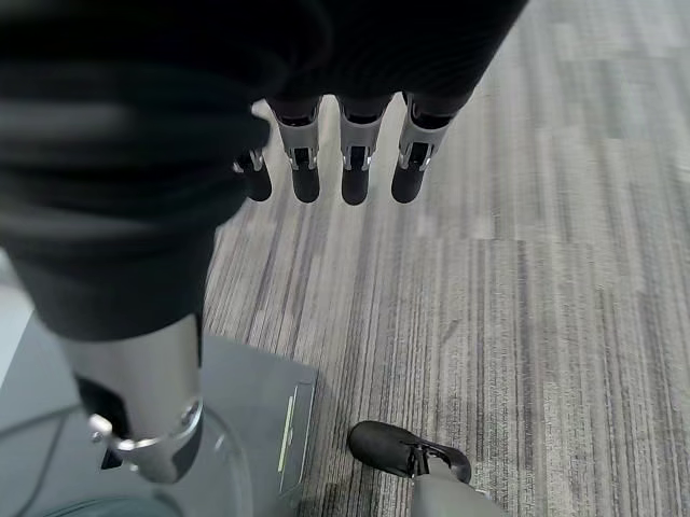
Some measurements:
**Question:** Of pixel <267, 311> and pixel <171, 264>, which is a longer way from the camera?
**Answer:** pixel <267, 311>

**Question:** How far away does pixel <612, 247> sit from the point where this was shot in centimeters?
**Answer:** approx. 57.6 centimeters

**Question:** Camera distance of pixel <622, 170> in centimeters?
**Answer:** approx. 61.5 centimeters

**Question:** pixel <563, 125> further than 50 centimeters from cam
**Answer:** yes

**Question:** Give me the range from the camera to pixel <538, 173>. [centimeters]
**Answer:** approx. 64.5 centimeters

